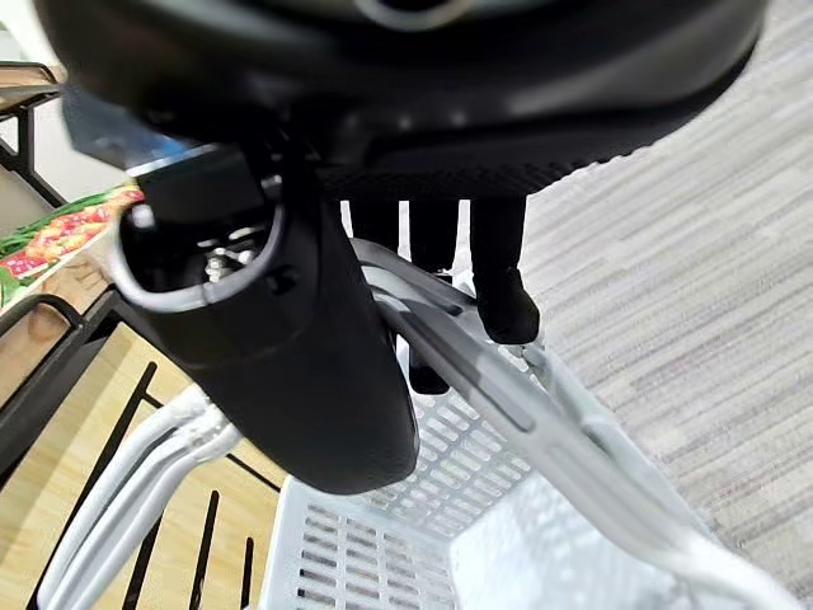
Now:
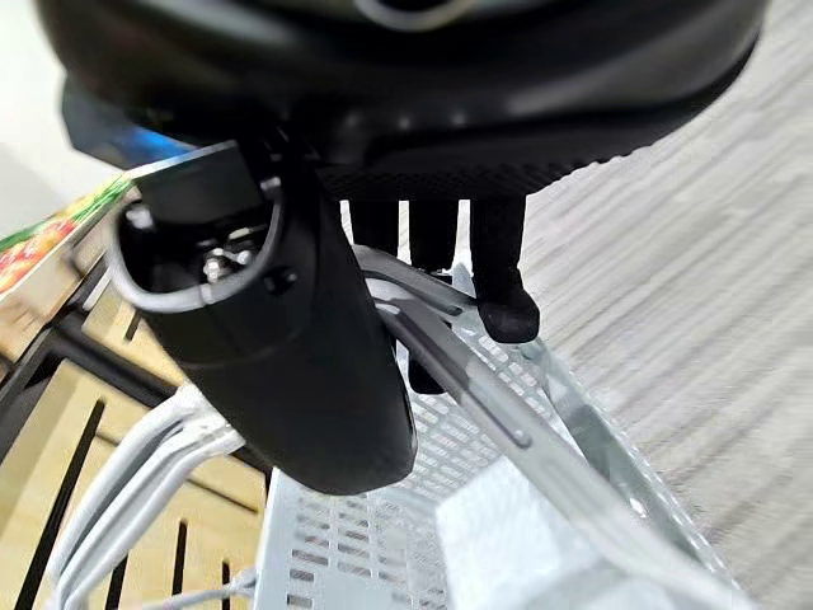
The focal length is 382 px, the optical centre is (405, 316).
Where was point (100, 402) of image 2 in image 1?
[153, 364]
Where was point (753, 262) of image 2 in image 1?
out of view
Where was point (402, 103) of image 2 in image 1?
on the gripper
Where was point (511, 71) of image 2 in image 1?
on the gripper
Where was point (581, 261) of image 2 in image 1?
[648, 278]
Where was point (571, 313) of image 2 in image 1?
[632, 333]
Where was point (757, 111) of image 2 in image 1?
out of view
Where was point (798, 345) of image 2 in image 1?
out of view
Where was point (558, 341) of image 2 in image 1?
[615, 361]
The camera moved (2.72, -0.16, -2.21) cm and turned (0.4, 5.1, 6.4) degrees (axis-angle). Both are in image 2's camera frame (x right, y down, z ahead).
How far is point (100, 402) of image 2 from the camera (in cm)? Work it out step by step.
In image 1: (153, 364)
Lens distortion: small
Corrected for the turn = (153, 364) rotated by (-0.4, -5.1, -6.4) degrees = (109, 402)
Parallax in x = 109 − 100 = 9 px, too small to triangulate
Estimated depth ≈ 65.3 cm
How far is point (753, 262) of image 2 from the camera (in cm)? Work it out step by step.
In image 1: out of view, so can't triangulate
Estimated depth ≈ 67.0 cm
